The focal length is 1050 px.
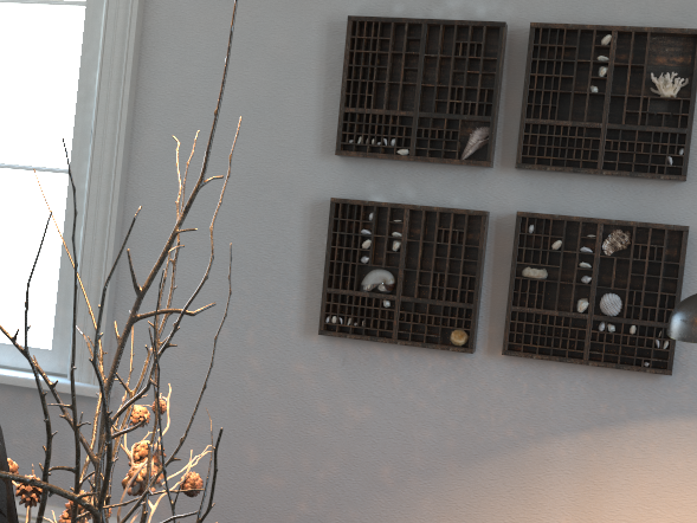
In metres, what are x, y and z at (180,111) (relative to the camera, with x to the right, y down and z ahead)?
(-0.54, -0.48, 3.34)

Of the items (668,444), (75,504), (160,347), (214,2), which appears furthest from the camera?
(214,2)

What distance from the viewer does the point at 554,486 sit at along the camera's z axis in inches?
119

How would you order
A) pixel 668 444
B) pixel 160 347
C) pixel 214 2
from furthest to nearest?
1. pixel 214 2
2. pixel 668 444
3. pixel 160 347

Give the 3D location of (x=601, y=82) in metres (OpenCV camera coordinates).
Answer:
(0.72, -0.51, 3.02)

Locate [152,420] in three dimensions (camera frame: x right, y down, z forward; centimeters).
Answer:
(-63, 51, 333)

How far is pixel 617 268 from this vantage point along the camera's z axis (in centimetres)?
299

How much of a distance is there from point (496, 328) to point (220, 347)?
0.86 metres

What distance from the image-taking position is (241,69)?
10.8 ft

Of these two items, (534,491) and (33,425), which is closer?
(534,491)

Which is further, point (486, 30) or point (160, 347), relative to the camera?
point (486, 30)

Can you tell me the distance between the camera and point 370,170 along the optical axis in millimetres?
3189

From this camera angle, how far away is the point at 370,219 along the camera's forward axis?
10.2ft

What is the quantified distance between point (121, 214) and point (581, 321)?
148 centimetres

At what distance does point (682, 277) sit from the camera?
290 centimetres

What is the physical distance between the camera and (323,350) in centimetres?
321

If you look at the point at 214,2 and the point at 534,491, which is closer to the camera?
the point at 534,491

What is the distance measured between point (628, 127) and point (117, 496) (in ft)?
6.37

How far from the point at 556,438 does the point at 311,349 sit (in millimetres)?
775

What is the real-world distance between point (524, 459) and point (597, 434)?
0.22 metres

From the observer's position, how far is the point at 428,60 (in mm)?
3136

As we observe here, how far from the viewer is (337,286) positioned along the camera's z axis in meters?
3.19

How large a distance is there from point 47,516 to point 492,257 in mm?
1666
